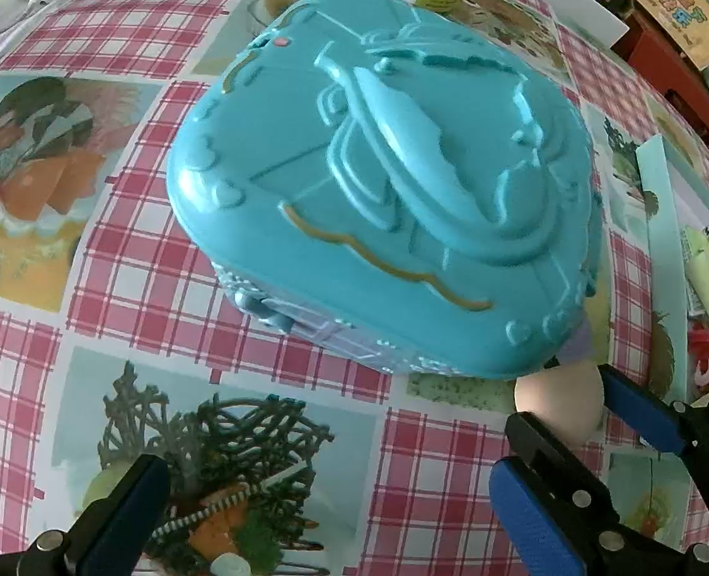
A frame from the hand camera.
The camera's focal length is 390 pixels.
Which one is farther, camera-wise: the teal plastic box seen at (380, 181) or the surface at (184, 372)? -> The surface at (184, 372) lies farther out.
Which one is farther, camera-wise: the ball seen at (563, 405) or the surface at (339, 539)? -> The ball seen at (563, 405) lies farther out.
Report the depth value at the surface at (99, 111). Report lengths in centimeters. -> The camera is 14 centimeters from the surface at (99, 111).
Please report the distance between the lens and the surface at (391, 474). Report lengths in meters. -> 0.13 meters from the camera.
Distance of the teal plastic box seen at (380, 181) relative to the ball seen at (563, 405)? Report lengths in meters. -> 0.13 meters
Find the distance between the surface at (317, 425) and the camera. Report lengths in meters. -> The depth is 0.13 meters.
